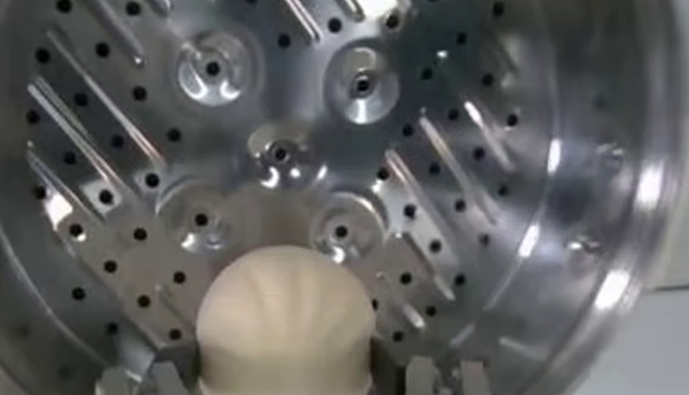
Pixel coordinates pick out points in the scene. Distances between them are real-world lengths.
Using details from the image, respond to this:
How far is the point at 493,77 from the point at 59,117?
213 millimetres

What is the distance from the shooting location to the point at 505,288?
11.82 inches

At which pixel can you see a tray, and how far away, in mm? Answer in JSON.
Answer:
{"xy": [285, 153], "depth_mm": 273}

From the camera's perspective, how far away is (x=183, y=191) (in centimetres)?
26.7

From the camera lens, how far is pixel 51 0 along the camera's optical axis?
0.236 meters

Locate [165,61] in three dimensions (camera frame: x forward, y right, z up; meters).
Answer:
(0.253, -0.084, 0.064)

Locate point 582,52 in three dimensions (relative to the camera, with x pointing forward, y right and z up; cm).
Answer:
(26.6, 10.4, 6.4)

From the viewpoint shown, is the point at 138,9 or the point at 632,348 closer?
the point at 138,9

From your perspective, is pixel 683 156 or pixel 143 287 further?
pixel 143 287

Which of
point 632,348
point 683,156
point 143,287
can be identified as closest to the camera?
point 683,156

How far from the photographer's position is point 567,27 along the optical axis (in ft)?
0.882

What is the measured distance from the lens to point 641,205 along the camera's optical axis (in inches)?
9.61

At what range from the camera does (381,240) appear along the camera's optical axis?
0.958 ft

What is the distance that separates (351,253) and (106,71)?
0.149 metres

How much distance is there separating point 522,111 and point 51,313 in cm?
25.8

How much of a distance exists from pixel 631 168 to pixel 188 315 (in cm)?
21.6

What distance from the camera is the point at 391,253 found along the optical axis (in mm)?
295

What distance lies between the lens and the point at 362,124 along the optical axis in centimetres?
28.0
